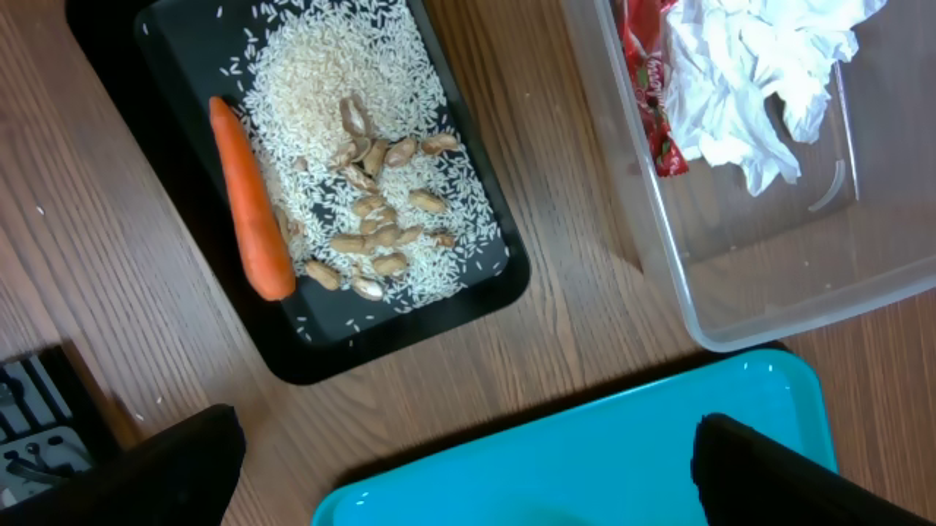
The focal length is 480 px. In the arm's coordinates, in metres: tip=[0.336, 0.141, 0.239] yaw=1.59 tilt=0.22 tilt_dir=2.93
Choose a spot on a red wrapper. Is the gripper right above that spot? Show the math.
Red wrapper: at (645, 29)
Where the gripper would land: (451, 230)
Error right in the picture ≈ 0.111 m
Error up in the picture ≈ 0.123 m
Picture right, in the arm's axes = (cos(yaw), sin(yaw)) = (cos(1.59), sin(1.59)) = (-0.019, 1.000)
Picture up, in the arm's axes = (-sin(yaw), cos(yaw)) = (-1.000, -0.019)
Move = error right × picture right + error up × picture up = 0.111 × (-0.019, 1.000) + 0.123 × (-1.000, -0.019) = (-0.125, 0.109) m
Target = tip + move = (0.336, 0.141) + (-0.125, 0.109) = (0.211, 0.250) m
Distance to move = √((-0.125)² + 0.109²) = 0.166 m
Lined up (within 0.02 m)? 0.166 ≥ 0.02, so no
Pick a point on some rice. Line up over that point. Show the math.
Rice: at (342, 50)
Where the gripper would land: (451, 230)
Error right in the picture ≈ -0.068 m
Error up in the picture ≈ 0.114 m
Picture right, in the arm's axes = (cos(yaw), sin(yaw)) = (cos(1.59), sin(1.59)) = (-0.019, 1.000)
Picture up, in the arm's axes = (-sin(yaw), cos(yaw)) = (-1.000, -0.019)
Move = error right × picture right + error up × picture up = -0.068 × (-0.019, 1.000) + 0.114 × (-1.000, -0.019) = (-0.113, -0.070) m
Target = tip + move = (0.336, 0.141) + (-0.113, -0.070) = (0.223, 0.071) m
Distance to move = √((-0.113)² + (-0.070)²) = 0.133 m
Lined up already (within 0.02 m)? 0.133 ≥ 0.02, so no
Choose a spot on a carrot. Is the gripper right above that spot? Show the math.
Carrot: at (265, 254)
Where the gripper would land: (451, 230)
Error right in the picture ≈ -0.121 m
Error up in the picture ≈ -0.014 m
Picture right, in the arm's axes = (cos(yaw), sin(yaw)) = (cos(1.59), sin(1.59)) = (-0.019, 1.000)
Picture up, in the arm's axes = (-sin(yaw), cos(yaw)) = (-1.000, -0.019)
Move = error right × picture right + error up × picture up = -0.121 × (-0.019, 1.000) + (-0.014) × (-1.000, -0.019) = (0.016, -0.121) m
Target = tip + move = (0.336, 0.141) + (0.016, -0.121) = (0.352, 0.020) m
Distance to move = √(0.016² + (-0.121)²) = 0.122 m
Lined up (within 0.02 m)? 0.122 ≥ 0.02, so no
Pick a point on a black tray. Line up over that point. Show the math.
Black tray: at (177, 143)
Where the gripper would land: (451, 230)
Error right in the picture ≈ -0.178 m
Error up in the picture ≈ 0.056 m
Picture right, in the arm's axes = (cos(yaw), sin(yaw)) = (cos(1.59), sin(1.59)) = (-0.019, 1.000)
Picture up, in the arm's axes = (-sin(yaw), cos(yaw)) = (-1.000, -0.019)
Move = error right × picture right + error up × picture up = -0.178 × (-0.019, 1.000) + 0.056 × (-1.000, -0.019) = (-0.053, -0.179) m
Target = tip + move = (0.336, 0.141) + (-0.053, -0.179) = (0.283, -0.038) m
Distance to move = √((-0.053)² + (-0.179)²) = 0.187 m
Lined up already (within 0.02 m)? 0.187 ≥ 0.02, so no
